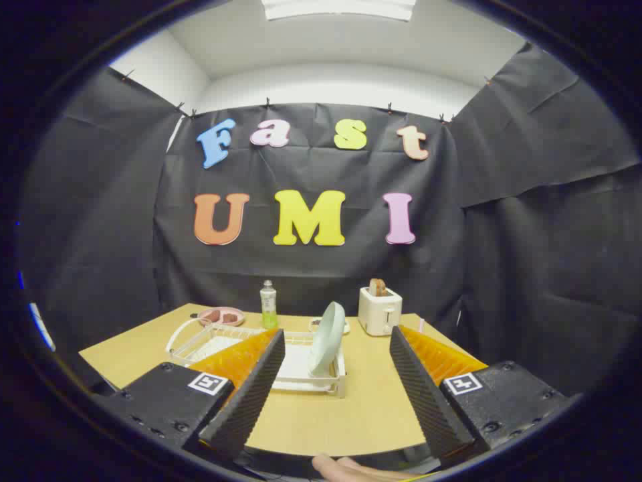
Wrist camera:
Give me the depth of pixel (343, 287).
103.3 cm
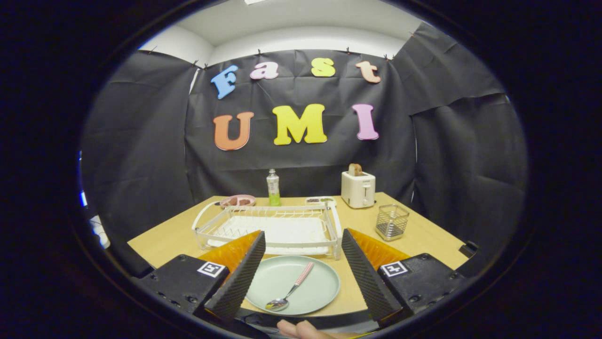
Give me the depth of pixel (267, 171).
98.1 cm
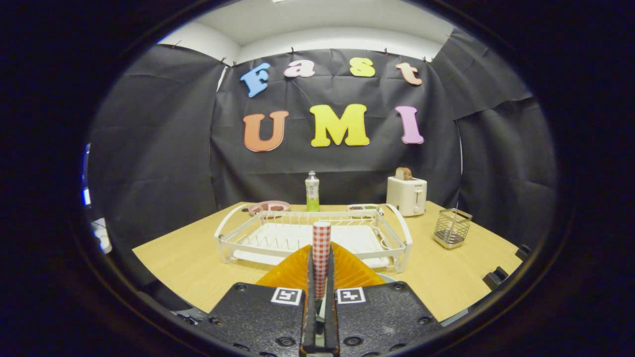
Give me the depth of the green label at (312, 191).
68.7 cm
